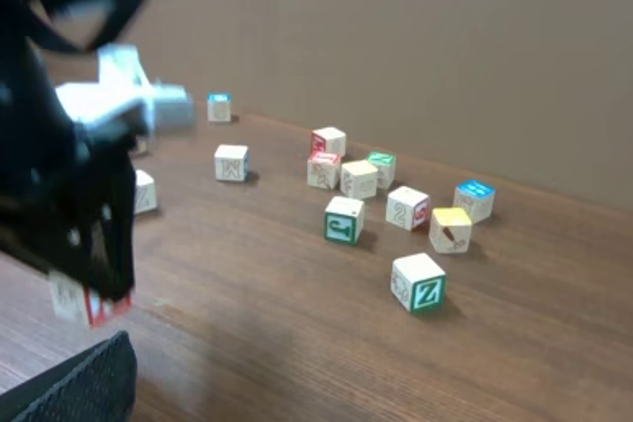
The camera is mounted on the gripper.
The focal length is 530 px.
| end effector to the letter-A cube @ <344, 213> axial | 34 centimeters |
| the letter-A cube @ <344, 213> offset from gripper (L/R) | 5 centimeters to the left |
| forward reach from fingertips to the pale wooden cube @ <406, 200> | 38 centimeters |
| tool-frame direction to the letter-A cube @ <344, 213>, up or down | down |
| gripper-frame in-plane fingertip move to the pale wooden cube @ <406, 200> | 1 centimeter to the right / 16 centimeters down |
